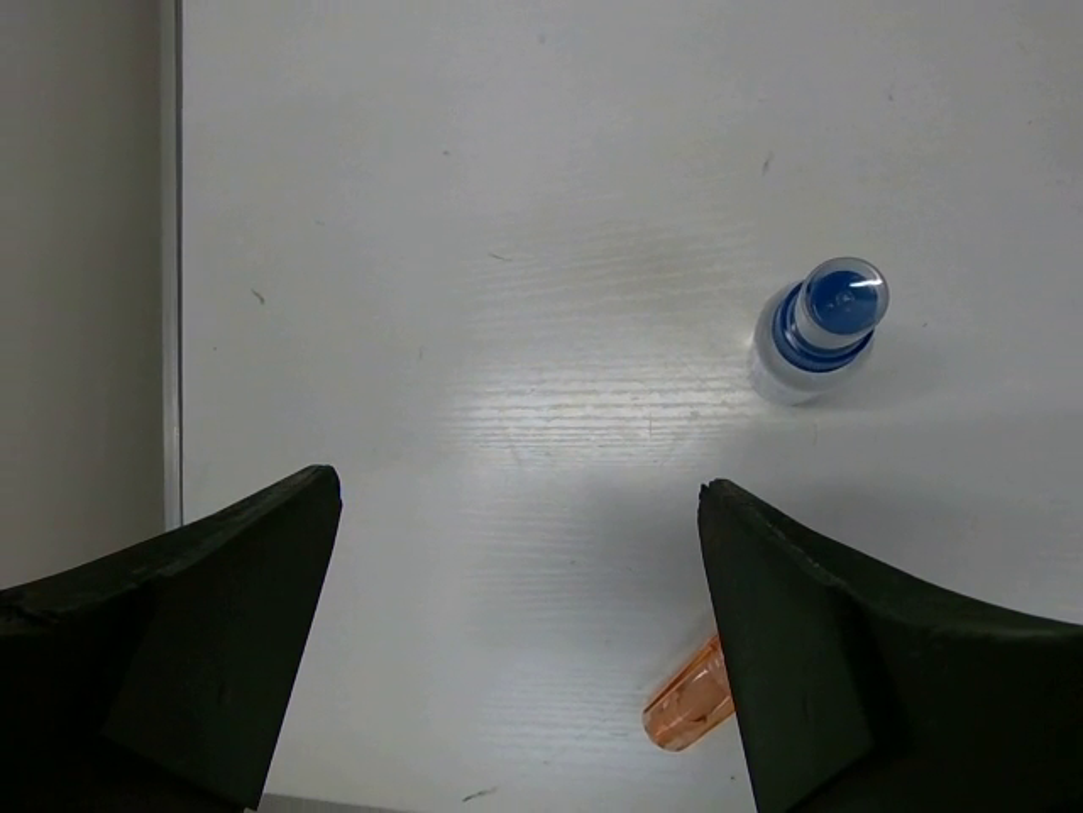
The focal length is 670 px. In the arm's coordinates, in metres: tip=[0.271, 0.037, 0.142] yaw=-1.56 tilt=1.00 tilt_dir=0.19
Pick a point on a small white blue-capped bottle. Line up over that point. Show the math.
Small white blue-capped bottle: at (818, 326)
Spot straight below the gripper: (612, 481)
Offset right in the picture ≈ 0.065 m
Offset up in the picture ≈ 0.033 m
Picture right, in the arm's axes = (cos(yaw), sin(yaw)) = (cos(-1.56), sin(-1.56)) = (0.011, -1.000)
Picture up, in the arm's axes = (-sin(yaw), cos(yaw)) = (1.000, 0.011)
Move = offset right × picture right + offset up × picture up = 0.065 × (0.011, -1.000) + 0.033 × (1.000, 0.011) = (0.034, -0.065) m
New position = tip + move = (0.271, 0.037) + (0.034, -0.065) = (0.305, -0.028) m
Distance to move = √(0.034² + (-0.065)²) = 0.073 m
Lined up before the move (within 0.02 m)? 0.073 ≥ 0.02, so no
